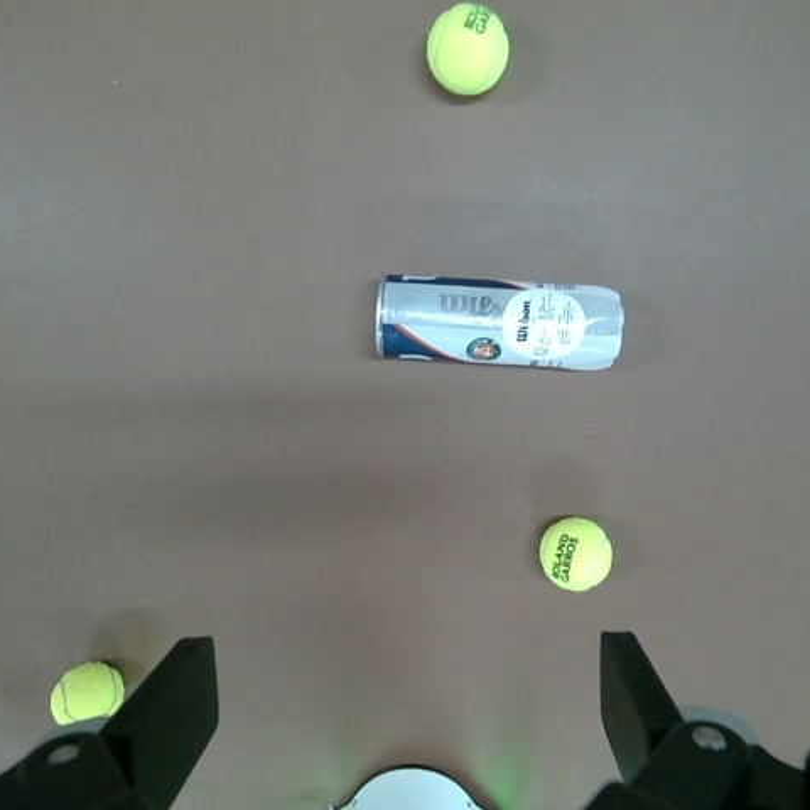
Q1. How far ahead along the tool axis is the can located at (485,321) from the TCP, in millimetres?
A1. roughly 401 millimetres

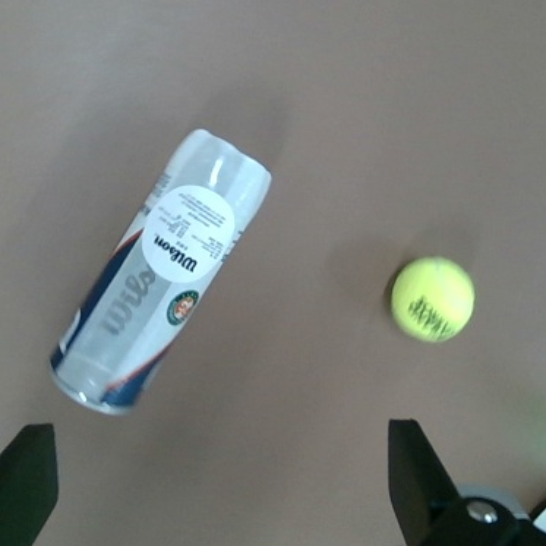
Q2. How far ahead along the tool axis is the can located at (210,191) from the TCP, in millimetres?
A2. roughly 242 millimetres

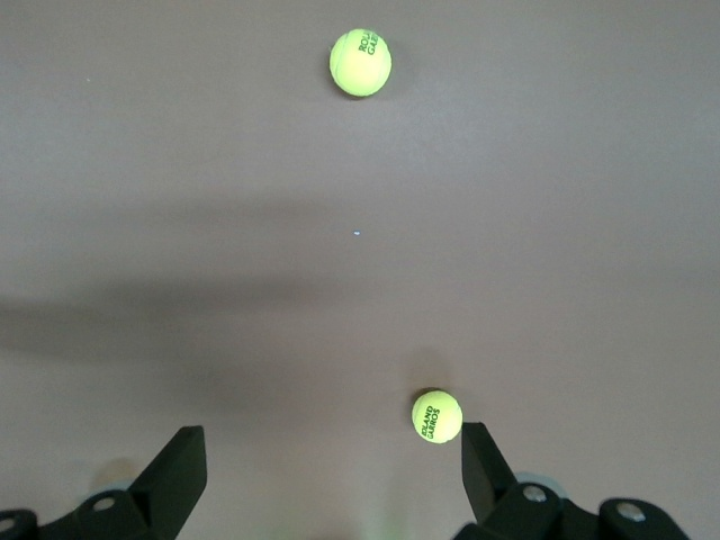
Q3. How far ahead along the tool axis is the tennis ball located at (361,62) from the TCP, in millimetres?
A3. roughly 327 millimetres

